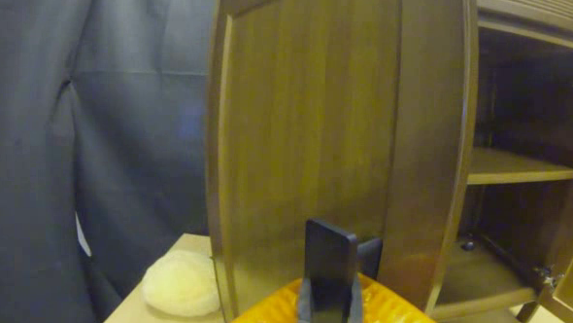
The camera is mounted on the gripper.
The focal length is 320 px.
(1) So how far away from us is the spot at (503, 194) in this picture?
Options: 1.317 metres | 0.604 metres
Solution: 0.604 metres
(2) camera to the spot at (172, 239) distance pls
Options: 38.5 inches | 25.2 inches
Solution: 38.5 inches
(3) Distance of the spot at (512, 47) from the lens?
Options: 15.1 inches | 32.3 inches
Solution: 15.1 inches
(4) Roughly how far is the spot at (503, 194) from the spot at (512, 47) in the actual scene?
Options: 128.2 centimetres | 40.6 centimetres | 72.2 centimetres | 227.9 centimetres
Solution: 40.6 centimetres
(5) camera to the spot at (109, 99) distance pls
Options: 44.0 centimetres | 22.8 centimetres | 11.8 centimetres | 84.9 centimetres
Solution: 84.9 centimetres
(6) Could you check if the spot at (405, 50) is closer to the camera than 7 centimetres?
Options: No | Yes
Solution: No
